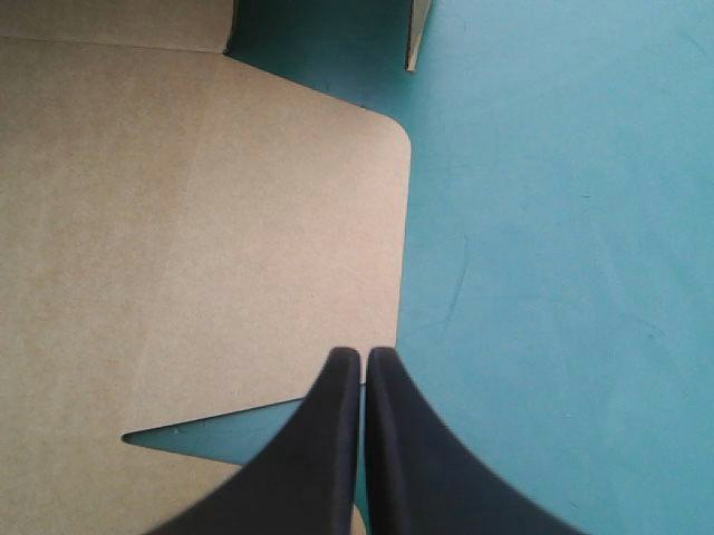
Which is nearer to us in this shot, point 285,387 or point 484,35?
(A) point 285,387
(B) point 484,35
(A)
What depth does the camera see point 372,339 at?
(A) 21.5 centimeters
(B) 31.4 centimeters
(A)
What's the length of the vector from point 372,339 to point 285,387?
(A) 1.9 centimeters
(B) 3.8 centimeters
(B)
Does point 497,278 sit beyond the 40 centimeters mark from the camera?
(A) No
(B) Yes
(A)
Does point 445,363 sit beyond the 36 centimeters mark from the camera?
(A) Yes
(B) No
(B)
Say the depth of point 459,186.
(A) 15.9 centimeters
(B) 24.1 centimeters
(B)
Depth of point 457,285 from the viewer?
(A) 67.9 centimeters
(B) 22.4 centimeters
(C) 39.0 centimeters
(B)
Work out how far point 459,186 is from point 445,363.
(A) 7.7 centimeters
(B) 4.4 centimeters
(A)
